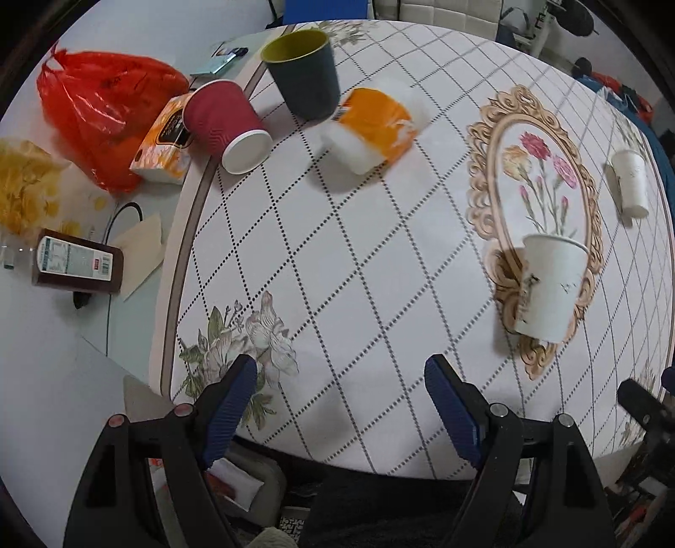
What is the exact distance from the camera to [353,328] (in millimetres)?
241

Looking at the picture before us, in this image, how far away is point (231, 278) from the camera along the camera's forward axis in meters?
0.265

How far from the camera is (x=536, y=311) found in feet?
0.576

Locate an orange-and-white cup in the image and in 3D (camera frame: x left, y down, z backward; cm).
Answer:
(371, 127), at (-2.8, -13.7, -19.2)

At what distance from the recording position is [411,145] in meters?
0.252

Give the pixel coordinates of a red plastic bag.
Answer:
(97, 110)

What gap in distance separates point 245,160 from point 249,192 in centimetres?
3.8

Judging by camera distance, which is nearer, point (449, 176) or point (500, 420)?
point (500, 420)

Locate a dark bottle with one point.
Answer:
[76,266]

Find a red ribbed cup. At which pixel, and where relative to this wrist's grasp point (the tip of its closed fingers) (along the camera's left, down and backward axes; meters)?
(226, 124), offset (0.118, -0.203, -0.083)

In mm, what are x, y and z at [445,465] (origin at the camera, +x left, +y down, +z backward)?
(-113, 193, -209)

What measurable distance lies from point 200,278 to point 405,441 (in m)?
0.287

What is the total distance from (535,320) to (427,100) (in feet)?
0.935

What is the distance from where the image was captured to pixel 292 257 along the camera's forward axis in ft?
0.844

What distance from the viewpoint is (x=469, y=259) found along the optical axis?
0.760 ft

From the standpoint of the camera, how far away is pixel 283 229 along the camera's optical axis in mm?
262

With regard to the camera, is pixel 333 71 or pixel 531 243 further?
pixel 333 71

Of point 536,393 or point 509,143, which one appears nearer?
point 536,393

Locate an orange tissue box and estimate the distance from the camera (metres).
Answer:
[163,143], 0.245 metres

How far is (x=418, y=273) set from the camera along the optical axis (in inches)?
9.36

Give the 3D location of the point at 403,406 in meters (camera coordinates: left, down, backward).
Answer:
(-0.062, 0.118, -0.226)

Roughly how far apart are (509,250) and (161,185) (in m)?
0.468
